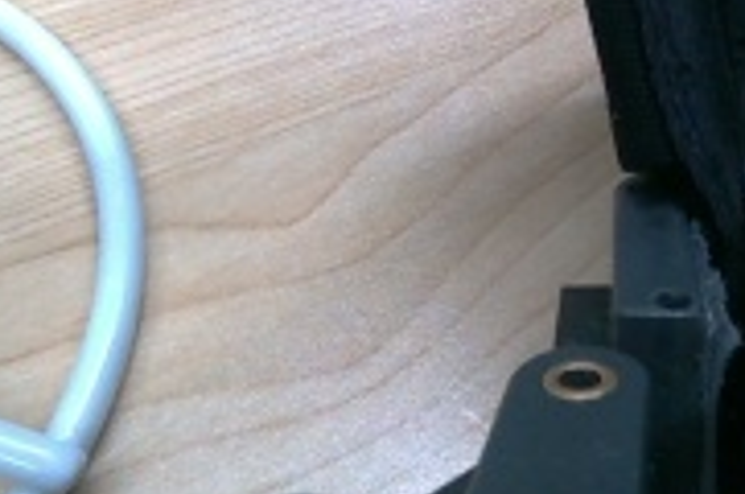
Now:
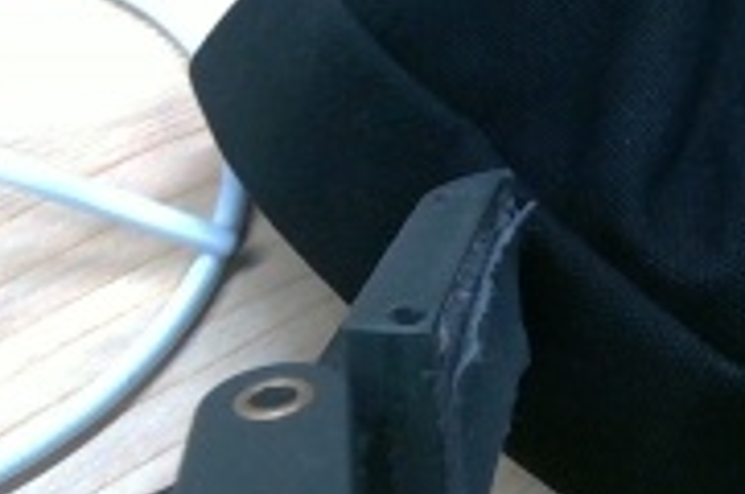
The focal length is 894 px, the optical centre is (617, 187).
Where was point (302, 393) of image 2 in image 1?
on the gripper
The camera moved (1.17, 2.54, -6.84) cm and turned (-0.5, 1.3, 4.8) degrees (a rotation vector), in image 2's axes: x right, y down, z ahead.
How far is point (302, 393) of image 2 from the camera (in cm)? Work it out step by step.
Same point in image 1: it moves with the camera, so can't triangulate
Estimated depth ≈ 6.4 cm
